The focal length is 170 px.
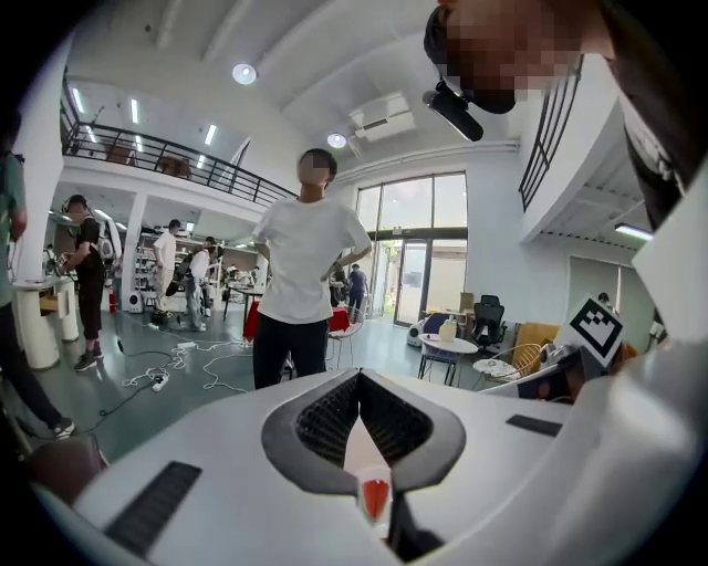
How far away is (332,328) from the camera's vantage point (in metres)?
1.622

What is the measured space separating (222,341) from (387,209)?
525.5cm

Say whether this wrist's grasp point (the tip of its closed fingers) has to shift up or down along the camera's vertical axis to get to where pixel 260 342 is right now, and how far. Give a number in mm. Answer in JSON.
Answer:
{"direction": "down", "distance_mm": 241}

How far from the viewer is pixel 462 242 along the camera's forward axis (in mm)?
3729

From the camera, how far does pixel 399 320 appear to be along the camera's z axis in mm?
4643

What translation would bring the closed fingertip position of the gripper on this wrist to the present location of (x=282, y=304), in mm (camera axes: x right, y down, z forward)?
(-373, 37, 667)

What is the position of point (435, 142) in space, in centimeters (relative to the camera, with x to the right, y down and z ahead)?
(214.4, -398.5, 354.3)

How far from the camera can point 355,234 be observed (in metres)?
0.868

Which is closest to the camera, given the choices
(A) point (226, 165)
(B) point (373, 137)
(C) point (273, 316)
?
(C) point (273, 316)

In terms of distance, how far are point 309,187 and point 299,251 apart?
34.8 cm

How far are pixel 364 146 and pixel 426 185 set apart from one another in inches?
97.94

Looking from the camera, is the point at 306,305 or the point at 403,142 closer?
the point at 306,305

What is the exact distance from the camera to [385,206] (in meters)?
5.014

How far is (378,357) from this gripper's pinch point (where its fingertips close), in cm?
258.6

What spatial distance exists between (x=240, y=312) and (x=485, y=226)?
626.6 centimetres

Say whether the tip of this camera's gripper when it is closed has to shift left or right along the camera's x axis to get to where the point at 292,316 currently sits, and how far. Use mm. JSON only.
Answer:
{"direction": "left", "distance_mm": 321}

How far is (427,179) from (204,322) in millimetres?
6439

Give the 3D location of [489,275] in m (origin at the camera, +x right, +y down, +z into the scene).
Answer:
(2.944, -0.230, 3.187)

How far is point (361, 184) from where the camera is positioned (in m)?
5.208

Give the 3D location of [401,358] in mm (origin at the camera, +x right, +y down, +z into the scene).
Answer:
(687, 1152, 2491)

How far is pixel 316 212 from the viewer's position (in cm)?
77.3

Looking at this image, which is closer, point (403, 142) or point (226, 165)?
point (226, 165)

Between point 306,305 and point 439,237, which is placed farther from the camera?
point 439,237

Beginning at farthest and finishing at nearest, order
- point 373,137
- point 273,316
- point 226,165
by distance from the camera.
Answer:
1. point 373,137
2. point 226,165
3. point 273,316

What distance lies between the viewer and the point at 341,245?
87.2 centimetres

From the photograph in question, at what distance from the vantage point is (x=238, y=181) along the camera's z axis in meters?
3.581

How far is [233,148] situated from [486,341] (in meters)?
8.648
